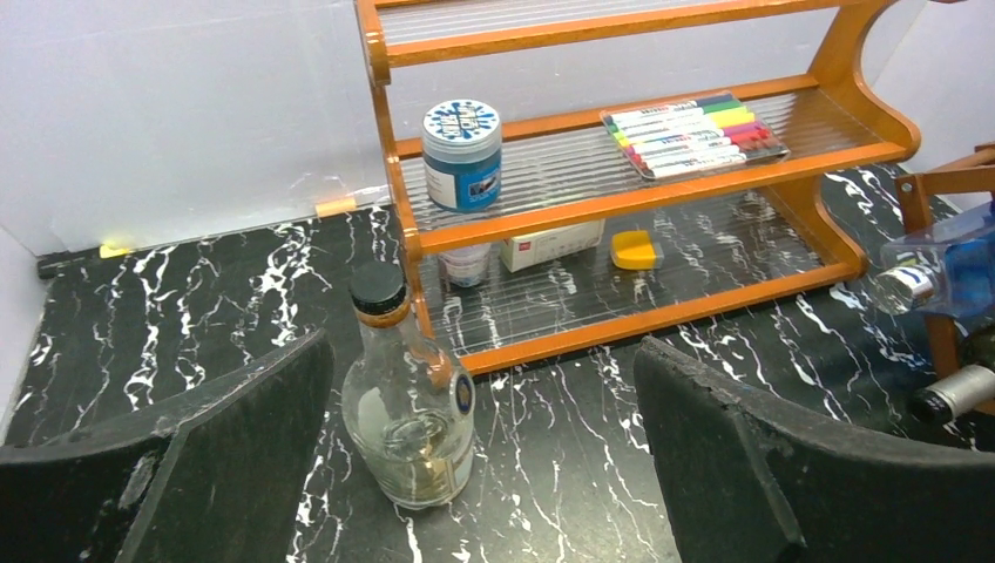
Vertical direction in the photo, the blue-lidded jar to the small box at pixel 529,249: down.
Vertical direction in the photo, the rack at pixel 502,321 to the blue-lidded jar: up.
The blue-lidded jar is, relative to the gripper in this image, on the left.
In the image, the sideways direction toward the rack at pixel 502,321 for the gripper is right.
Side of the small box at pixel 529,249 the gripper is on (as seen in the image): left
